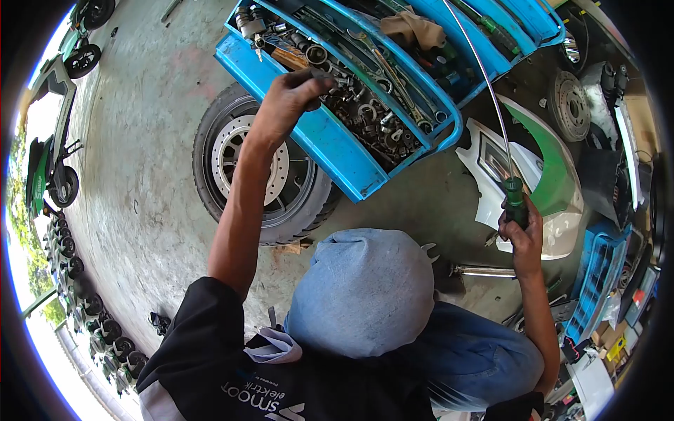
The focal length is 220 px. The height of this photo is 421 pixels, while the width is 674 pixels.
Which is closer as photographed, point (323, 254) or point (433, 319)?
point (323, 254)

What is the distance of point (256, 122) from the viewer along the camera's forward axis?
0.25 metres

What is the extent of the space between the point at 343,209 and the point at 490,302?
0.60 m

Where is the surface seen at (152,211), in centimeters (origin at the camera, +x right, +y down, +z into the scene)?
(-83.4, 1.2, 70.6)

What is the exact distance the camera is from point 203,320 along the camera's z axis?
20.5cm

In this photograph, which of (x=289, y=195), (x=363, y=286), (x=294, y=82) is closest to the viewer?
(x=363, y=286)

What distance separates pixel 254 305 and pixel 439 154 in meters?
0.79

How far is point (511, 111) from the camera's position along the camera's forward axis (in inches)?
13.10

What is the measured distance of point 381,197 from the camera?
0.54 m

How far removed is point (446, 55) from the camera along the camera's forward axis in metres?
0.36

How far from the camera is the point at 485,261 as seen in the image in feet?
1.77

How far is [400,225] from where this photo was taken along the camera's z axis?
0.55 m

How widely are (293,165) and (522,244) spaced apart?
50.1 centimetres

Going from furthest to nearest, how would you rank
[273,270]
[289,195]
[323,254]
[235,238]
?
1. [273,270]
2. [289,195]
3. [235,238]
4. [323,254]

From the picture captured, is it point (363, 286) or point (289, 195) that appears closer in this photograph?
point (363, 286)

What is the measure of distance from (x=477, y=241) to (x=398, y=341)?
0.50 metres

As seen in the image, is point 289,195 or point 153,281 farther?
point 153,281

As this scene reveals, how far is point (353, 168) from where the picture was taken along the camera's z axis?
0.41m

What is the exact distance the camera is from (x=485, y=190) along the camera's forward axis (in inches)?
17.48

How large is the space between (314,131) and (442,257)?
457 mm

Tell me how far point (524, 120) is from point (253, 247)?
607 mm

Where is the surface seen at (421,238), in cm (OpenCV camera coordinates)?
(22.5, 7.9, 54.8)

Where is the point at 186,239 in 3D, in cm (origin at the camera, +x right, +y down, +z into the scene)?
(-59.9, 12.1, 69.6)
